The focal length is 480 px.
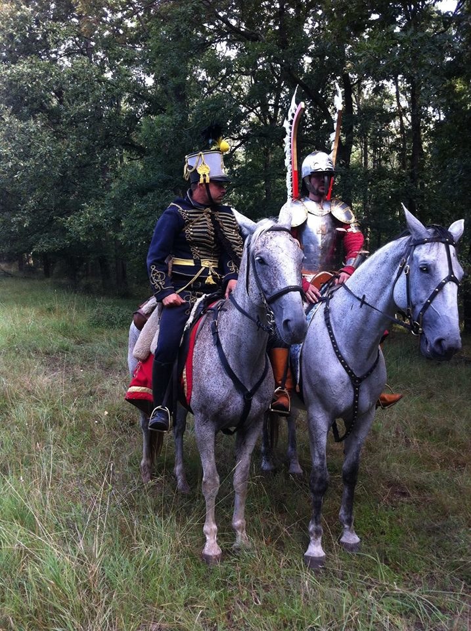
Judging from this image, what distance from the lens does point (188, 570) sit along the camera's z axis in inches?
126

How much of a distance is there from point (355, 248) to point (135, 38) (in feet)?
42.3

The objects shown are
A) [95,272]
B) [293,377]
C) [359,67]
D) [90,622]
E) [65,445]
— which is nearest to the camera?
[90,622]

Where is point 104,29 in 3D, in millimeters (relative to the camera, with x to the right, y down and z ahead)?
(-3737, -8137, 13734)

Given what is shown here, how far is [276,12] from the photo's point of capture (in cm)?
1098

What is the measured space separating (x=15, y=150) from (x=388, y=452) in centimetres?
1175

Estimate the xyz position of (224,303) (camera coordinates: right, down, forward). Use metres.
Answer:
(-0.08, -0.09, 3.54)

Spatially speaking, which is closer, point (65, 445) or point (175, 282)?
point (175, 282)

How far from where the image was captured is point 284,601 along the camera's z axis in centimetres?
295

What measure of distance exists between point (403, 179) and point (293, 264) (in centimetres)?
895

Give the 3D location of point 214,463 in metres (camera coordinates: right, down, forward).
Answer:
(-0.15, 1.04, 3.42)

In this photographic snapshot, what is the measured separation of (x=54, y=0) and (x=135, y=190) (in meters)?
8.53

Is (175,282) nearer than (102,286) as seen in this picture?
Yes

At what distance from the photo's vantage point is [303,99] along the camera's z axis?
1058cm

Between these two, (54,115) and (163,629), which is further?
(54,115)

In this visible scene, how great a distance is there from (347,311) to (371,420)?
2.89 feet

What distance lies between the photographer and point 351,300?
11.3 ft

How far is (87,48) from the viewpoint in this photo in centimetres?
1627

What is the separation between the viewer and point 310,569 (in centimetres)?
335

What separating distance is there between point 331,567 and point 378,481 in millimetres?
1418

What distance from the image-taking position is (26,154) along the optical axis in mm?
12648

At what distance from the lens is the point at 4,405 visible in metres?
5.73

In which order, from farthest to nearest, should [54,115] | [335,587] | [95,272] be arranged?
1. [95,272]
2. [54,115]
3. [335,587]
